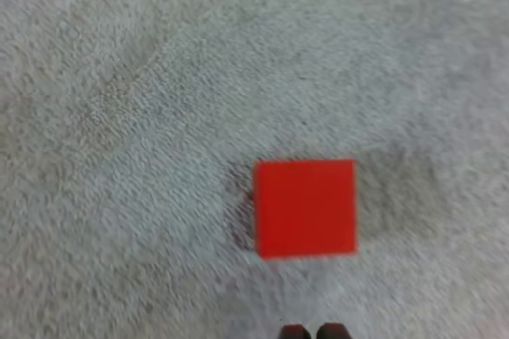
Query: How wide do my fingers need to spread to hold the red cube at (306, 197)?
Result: About 1.5 in
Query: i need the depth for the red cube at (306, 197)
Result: About 7.8 in
